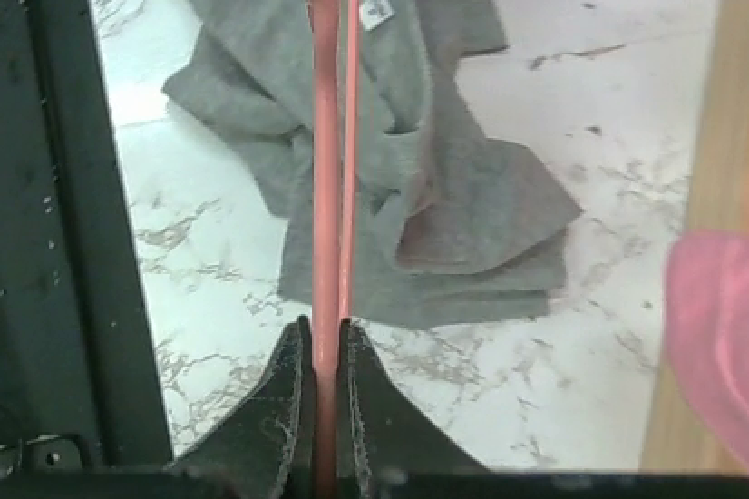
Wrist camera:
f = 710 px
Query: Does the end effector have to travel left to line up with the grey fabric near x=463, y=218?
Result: No.
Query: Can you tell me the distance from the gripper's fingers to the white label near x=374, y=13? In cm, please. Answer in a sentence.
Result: The gap from the gripper tips to the white label near x=374, y=13 is around 24.2cm.
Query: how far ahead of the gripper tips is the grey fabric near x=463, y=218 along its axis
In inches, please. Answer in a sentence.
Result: Only counting the approach direction, the grey fabric near x=463, y=218 is forward of the fingertip plane by 7.4in.
